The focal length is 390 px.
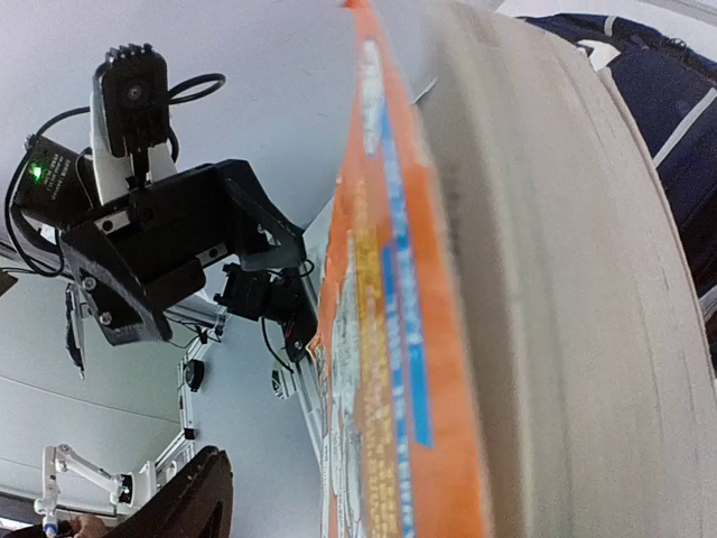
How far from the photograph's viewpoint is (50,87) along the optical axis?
45.1cm

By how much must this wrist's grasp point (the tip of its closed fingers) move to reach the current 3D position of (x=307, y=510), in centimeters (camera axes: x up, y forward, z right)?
(-30.3, 39.8, -6.5)

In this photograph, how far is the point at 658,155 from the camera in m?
0.23

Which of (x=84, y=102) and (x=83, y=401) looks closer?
(x=84, y=102)

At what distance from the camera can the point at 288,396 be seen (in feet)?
2.03

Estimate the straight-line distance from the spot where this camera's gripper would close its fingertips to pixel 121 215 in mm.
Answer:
174

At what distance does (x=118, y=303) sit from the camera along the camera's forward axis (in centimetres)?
17.0

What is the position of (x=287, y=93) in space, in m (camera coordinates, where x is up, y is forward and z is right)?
(0.304, 0.613, -0.108)

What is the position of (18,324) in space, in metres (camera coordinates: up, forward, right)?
(-0.224, 1.170, -1.364)

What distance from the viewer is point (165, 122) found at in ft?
0.59

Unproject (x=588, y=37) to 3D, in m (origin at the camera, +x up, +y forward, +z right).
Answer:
(0.260, 0.321, 0.267)

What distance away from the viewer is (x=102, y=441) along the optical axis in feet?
5.67

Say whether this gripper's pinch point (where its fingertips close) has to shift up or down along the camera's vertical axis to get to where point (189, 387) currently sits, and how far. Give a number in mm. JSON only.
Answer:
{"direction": "down", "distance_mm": 245}

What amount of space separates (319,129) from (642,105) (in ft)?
1.77

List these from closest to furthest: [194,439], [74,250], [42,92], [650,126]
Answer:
[74,250] < [650,126] < [42,92] < [194,439]

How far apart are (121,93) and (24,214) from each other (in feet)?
0.41

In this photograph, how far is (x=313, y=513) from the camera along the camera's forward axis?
48.1 centimetres

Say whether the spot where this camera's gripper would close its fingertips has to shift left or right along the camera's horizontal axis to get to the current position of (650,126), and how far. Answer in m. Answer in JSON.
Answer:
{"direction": "right", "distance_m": 0.251}

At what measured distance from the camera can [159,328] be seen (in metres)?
0.14

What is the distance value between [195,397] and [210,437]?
0.510 feet

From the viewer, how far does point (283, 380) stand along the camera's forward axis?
0.64 metres

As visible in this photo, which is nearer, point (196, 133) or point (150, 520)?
point (150, 520)

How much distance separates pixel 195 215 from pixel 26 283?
143.5 centimetres

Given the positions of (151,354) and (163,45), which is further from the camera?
(151,354)

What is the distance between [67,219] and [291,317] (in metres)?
0.47

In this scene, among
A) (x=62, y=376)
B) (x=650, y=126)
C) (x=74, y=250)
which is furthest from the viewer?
(x=62, y=376)
